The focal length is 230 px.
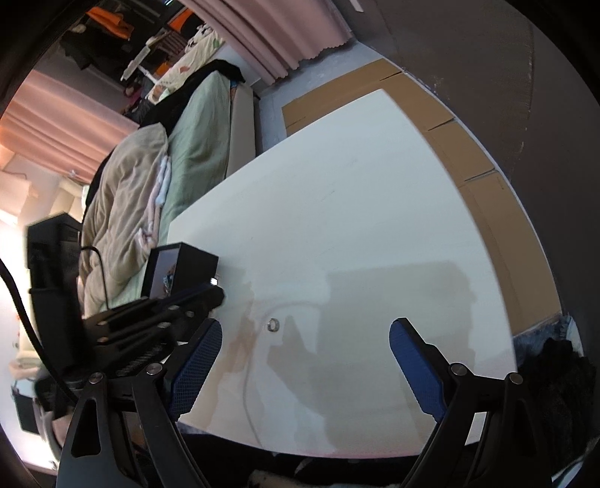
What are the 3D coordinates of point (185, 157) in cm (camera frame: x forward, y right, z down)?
(54.6, -33.2, -28.1)

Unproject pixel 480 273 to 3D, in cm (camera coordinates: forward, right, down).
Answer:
(12.4, 12.2, 1.1)

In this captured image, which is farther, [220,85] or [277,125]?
[277,125]

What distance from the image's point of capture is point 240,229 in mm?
277

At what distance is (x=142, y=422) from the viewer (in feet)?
0.137

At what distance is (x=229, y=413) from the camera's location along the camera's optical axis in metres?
0.202

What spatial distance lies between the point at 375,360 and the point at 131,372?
158 mm

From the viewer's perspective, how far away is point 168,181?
51.8cm

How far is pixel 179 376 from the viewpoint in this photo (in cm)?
6.7

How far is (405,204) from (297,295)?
0.399 ft

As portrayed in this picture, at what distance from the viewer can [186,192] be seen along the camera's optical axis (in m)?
0.501

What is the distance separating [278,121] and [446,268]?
49.48 inches

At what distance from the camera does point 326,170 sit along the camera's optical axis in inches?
9.01

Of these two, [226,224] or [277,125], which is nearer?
[226,224]

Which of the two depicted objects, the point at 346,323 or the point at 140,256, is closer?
the point at 346,323

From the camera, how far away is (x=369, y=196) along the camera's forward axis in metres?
0.193

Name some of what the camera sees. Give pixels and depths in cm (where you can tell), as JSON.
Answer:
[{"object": "small silver ring", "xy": [273, 324]}, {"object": "table", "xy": [356, 195], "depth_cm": 20.0}, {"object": "box", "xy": [195, 263], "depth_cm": 25.4}]

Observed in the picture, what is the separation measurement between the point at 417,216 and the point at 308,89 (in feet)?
4.310
